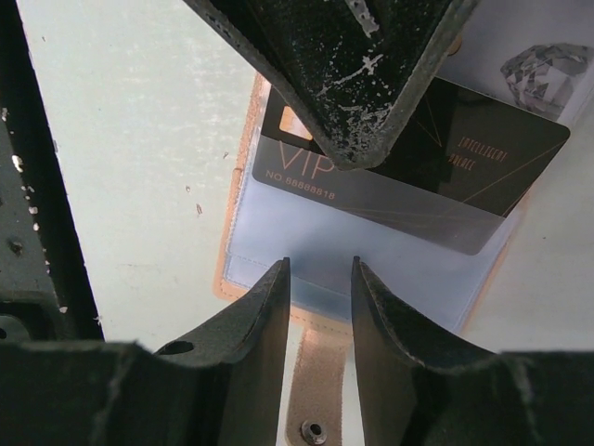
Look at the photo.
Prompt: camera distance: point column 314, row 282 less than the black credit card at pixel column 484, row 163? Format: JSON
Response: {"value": false}

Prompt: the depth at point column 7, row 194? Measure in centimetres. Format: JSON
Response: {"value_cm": 17.0}

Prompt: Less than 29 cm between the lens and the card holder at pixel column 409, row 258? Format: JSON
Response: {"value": true}

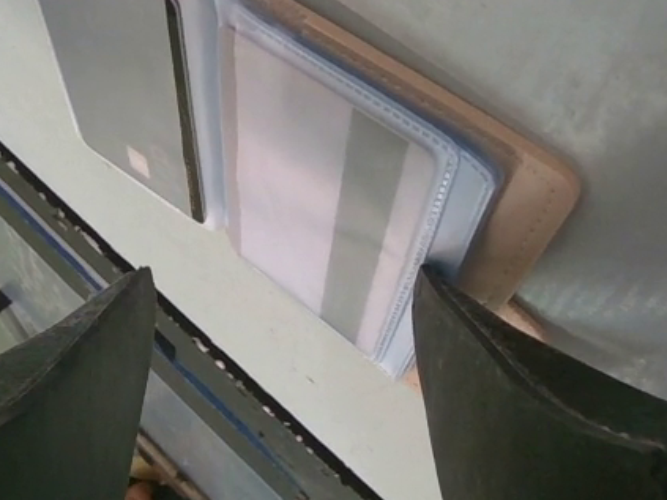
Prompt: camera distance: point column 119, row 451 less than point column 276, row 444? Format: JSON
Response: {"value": true}

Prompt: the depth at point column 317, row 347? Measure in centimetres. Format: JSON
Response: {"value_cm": 23.9}

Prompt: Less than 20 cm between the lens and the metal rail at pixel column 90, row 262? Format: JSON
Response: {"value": false}

